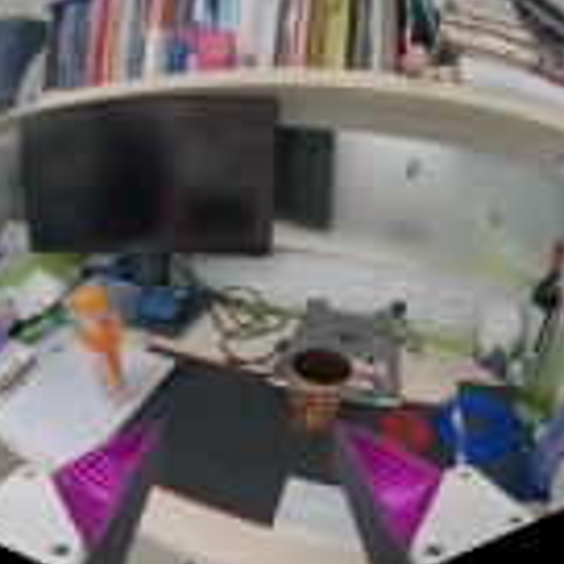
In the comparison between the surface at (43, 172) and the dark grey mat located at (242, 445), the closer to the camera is the dark grey mat located at (242, 445).
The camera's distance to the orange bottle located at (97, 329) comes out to 42 cm.
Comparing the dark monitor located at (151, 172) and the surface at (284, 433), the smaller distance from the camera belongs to the surface at (284, 433).
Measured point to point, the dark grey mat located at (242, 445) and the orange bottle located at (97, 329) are 25 cm apart.
